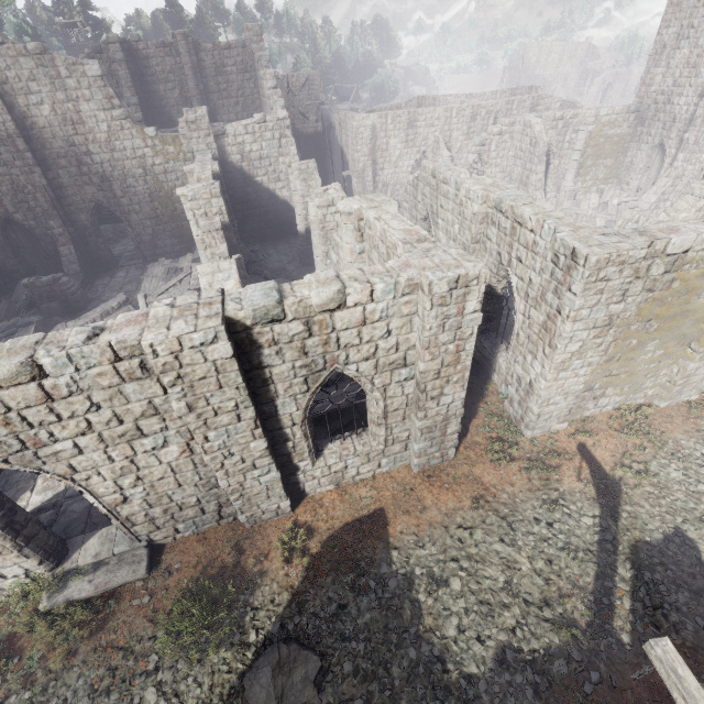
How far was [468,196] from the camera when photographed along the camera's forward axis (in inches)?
466

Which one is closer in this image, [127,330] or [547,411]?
[127,330]

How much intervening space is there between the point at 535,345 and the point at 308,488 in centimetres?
750

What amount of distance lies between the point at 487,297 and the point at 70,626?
1456 cm

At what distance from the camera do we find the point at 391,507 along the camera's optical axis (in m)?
9.71

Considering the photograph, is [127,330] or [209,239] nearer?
[127,330]

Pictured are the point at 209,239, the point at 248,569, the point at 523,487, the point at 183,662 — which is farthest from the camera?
the point at 209,239

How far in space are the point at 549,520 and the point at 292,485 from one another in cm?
676

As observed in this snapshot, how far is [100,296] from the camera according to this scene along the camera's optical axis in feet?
66.6

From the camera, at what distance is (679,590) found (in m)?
7.60

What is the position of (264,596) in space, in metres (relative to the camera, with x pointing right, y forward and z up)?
(-2.05, 8.27, -5.75)

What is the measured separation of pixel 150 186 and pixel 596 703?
27.8 m

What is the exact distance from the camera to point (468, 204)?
39.1ft

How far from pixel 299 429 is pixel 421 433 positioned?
10.7ft

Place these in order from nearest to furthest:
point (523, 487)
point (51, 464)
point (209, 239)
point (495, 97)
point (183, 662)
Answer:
1. point (51, 464)
2. point (183, 662)
3. point (523, 487)
4. point (209, 239)
5. point (495, 97)

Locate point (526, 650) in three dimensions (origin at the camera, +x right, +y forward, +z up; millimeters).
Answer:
(3487, 7039, -5972)

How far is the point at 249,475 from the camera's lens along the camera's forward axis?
27.2 ft

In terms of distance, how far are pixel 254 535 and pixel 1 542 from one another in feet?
17.6

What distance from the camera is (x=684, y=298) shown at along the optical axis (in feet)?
29.4

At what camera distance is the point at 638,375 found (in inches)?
419

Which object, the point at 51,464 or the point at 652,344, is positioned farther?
the point at 652,344

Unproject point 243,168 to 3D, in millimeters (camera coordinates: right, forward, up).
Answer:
(-6858, 22281, 11593)

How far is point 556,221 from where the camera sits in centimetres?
891
